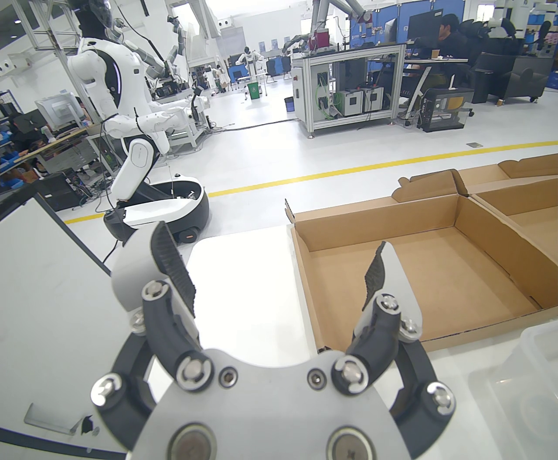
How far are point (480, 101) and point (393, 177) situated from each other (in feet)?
9.21

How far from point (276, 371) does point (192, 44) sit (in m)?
6.97

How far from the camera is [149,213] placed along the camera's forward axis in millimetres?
1373

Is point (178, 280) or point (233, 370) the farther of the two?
point (178, 280)

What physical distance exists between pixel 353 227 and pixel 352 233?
0.040 feet

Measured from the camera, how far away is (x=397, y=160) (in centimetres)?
201.0

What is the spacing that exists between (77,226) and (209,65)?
5437 mm

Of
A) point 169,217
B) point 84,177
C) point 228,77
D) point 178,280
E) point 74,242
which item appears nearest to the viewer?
point 178,280

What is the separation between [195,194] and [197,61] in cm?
546.8

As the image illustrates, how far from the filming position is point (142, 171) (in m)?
1.33

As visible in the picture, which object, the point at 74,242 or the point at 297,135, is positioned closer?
the point at 74,242

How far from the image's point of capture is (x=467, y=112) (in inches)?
95.59

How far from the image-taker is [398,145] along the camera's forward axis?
223.0 cm

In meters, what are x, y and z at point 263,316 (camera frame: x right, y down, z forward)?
(-0.011, 0.133, 0.332)

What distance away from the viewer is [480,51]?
84.88 inches

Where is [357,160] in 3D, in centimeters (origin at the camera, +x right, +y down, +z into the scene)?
(88.7, -73.5, 211.8)

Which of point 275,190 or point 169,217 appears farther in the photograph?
point 275,190

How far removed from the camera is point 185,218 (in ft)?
4.79

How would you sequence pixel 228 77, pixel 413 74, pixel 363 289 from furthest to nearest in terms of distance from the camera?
pixel 228 77 → pixel 413 74 → pixel 363 289

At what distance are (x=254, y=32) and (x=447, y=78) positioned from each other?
450.7 cm

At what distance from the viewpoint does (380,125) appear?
2731 mm

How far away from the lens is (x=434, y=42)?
6.975 ft

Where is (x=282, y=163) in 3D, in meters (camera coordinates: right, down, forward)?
(0.135, -0.776, 2.341)
